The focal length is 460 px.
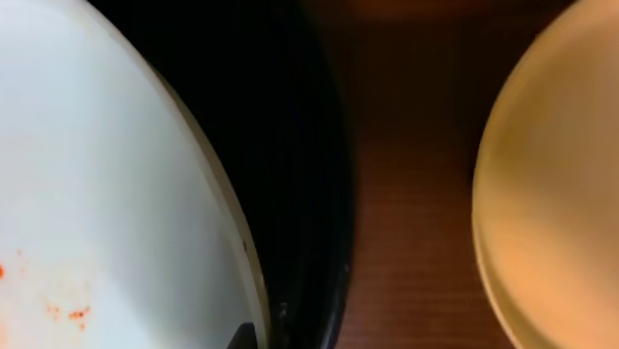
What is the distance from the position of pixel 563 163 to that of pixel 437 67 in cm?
6.2

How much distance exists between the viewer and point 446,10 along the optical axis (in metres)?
0.194

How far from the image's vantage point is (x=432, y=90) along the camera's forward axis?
193mm

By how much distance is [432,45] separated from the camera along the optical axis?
0.193 metres

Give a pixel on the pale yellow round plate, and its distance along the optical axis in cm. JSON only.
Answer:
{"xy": [602, 224], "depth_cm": 19.0}

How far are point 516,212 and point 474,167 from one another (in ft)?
0.078

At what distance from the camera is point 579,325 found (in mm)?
189

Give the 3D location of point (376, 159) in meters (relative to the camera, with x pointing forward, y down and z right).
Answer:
(0.193, -0.006, 0.027)

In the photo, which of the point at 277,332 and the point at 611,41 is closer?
the point at 277,332

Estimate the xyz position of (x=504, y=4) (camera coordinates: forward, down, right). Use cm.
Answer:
(19.4, -6.8, 7.8)

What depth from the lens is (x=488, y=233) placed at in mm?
189

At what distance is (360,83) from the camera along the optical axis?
0.192 m

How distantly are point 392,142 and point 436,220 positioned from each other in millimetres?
37

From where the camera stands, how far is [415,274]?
7.63 inches

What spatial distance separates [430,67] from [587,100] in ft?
0.199

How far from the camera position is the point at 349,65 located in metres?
0.192

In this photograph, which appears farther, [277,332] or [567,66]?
[567,66]
